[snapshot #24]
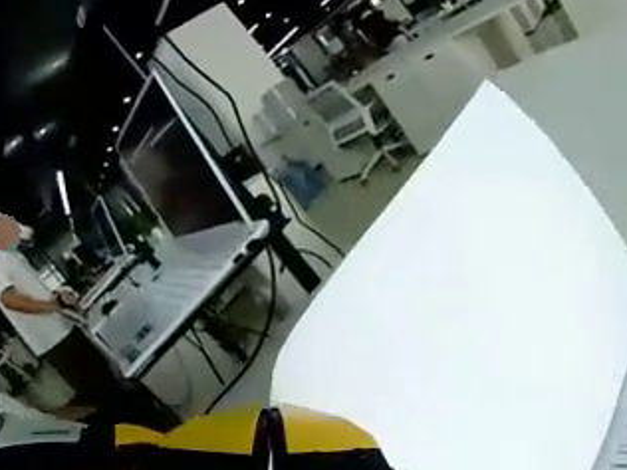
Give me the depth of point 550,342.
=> 0.26 m
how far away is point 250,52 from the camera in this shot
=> 4.41 m
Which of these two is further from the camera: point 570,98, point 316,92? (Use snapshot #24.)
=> point 316,92
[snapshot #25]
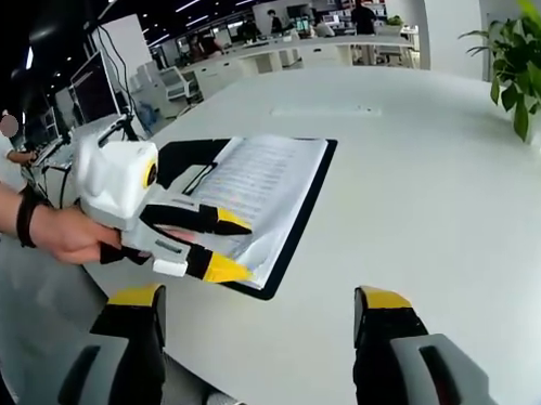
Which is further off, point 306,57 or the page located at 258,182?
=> point 306,57
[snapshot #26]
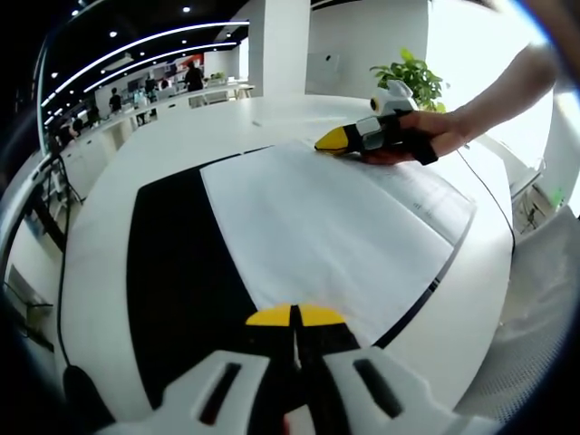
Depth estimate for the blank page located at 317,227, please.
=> 0.18 m
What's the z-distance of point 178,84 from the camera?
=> 3.08 m
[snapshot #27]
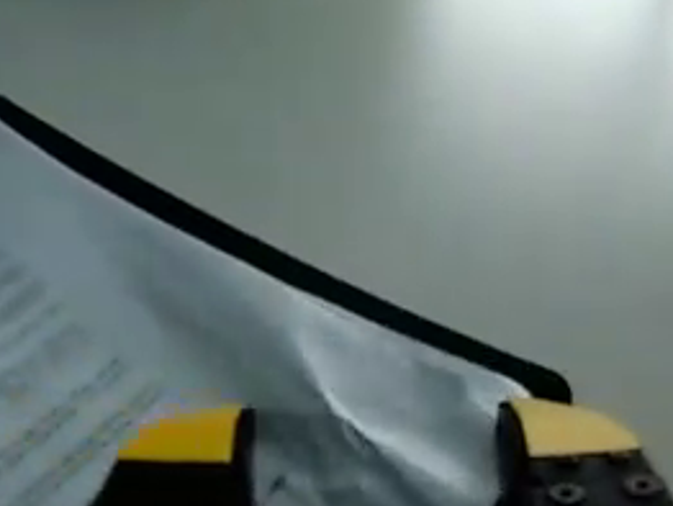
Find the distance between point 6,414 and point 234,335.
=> 0.07 m
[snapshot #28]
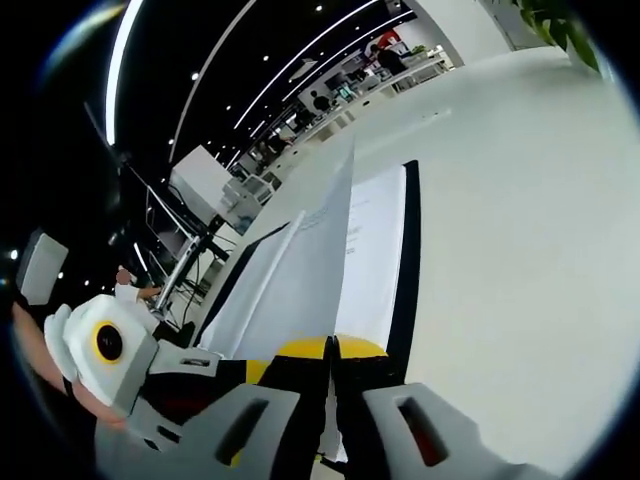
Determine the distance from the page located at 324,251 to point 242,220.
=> 4.14 m
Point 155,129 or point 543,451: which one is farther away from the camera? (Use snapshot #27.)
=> point 155,129
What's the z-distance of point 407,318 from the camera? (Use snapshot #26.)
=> 0.11 m
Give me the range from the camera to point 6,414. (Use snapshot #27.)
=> 0.13 m
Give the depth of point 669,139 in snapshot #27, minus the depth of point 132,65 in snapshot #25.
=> -2.94 m
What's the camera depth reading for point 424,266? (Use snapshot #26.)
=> 0.14 m
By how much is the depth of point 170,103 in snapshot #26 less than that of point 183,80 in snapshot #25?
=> 1.23 m
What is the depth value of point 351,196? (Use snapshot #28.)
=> 0.28 m
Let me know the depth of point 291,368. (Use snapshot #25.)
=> 0.16 m
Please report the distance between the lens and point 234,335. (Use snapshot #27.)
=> 0.15 m
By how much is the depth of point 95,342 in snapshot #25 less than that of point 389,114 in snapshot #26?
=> 0.18 m
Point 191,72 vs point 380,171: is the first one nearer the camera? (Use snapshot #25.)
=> nope
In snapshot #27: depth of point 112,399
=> 0.13 m
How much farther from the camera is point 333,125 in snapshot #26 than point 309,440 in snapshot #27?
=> 0.33 m
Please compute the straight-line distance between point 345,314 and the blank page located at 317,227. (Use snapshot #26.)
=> 0.08 m
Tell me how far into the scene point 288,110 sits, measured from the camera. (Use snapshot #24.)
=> 3.66 m
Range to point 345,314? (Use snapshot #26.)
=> 0.12 m
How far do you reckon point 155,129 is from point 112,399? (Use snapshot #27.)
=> 0.14 m
